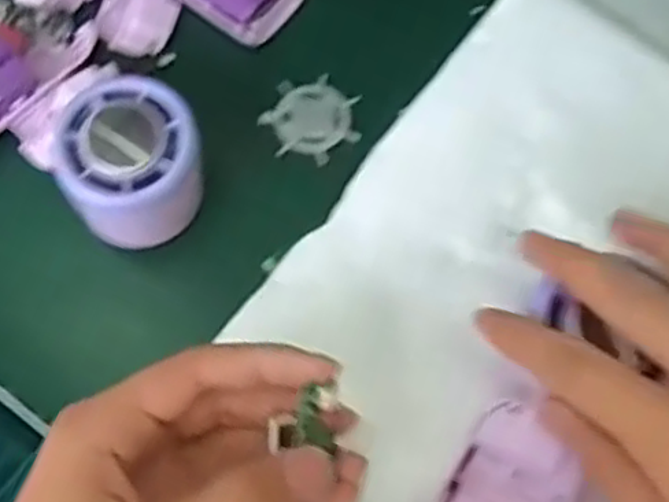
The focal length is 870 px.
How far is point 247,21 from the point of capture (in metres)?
0.394

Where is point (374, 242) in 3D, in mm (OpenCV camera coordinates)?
(17, -4, 370)

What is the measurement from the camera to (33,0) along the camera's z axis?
0.385 metres

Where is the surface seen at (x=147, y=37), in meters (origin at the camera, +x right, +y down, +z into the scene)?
(-0.087, -0.099, 0.396)

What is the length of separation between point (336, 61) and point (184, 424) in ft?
0.621

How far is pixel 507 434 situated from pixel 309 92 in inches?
6.93

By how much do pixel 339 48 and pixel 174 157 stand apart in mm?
115

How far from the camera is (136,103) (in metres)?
0.338

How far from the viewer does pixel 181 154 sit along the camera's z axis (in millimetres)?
330

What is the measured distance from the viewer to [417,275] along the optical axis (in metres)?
0.366

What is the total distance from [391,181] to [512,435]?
0.122 m

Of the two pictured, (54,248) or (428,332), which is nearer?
(428,332)

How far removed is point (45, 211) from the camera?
0.411 m

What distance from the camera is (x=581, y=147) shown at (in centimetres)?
38.6

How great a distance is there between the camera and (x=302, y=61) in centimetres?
40.4

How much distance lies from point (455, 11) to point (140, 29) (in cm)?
14.8

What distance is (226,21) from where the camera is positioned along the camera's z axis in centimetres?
39.3

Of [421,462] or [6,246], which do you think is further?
[6,246]

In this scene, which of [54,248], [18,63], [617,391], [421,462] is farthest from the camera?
[54,248]

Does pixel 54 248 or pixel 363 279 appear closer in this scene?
pixel 363 279

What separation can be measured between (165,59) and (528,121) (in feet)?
0.552

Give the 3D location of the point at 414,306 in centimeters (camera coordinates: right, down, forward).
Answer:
(3.3, 2.3, 36.1)

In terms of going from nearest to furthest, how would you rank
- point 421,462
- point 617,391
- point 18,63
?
1. point 617,391
2. point 421,462
3. point 18,63
